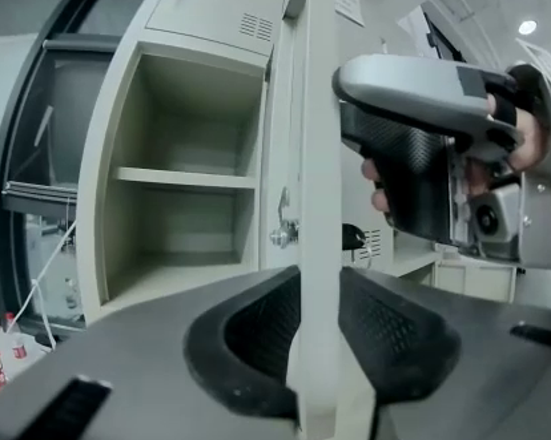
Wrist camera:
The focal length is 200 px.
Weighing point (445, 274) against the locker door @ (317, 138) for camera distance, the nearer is the locker door @ (317, 138).
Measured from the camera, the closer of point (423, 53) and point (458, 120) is point (458, 120).
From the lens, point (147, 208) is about 60 centimeters away.
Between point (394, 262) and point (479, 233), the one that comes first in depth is point (479, 233).
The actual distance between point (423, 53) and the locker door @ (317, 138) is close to 243 centimeters.
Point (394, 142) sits 11 centimeters from the camera.
